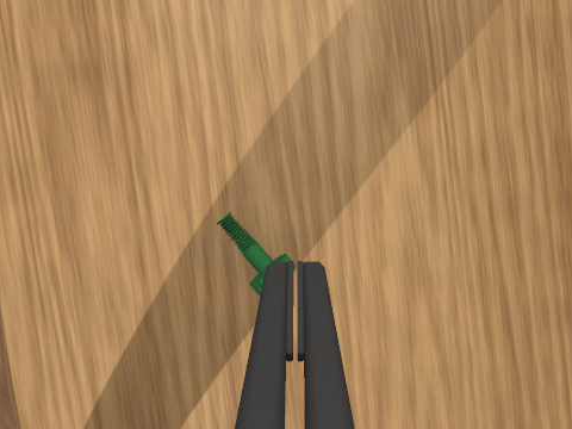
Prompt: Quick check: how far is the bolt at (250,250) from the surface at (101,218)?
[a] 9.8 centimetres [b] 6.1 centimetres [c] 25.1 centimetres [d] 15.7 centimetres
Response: d

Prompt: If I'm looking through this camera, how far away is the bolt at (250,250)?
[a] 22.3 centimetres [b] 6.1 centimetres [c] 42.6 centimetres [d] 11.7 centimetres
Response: c

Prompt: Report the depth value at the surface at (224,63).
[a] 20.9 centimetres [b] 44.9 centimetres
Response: b

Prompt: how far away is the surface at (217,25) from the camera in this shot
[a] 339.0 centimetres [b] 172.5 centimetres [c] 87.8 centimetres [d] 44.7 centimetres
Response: d

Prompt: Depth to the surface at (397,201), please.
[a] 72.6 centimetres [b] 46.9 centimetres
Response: b

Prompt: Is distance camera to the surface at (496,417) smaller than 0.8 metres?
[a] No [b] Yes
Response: b

